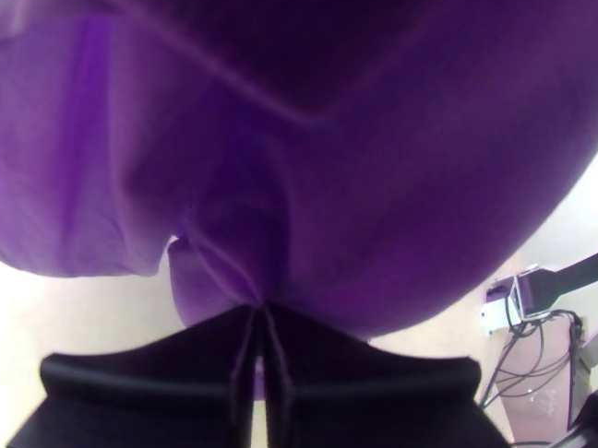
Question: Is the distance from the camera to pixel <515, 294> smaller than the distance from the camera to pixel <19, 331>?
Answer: no

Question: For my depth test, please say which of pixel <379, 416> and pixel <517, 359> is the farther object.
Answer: pixel <517, 359>

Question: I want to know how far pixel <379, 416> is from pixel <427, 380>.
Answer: 9 mm

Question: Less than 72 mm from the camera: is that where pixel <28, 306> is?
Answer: no

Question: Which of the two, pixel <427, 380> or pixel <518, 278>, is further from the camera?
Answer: pixel <518, 278>

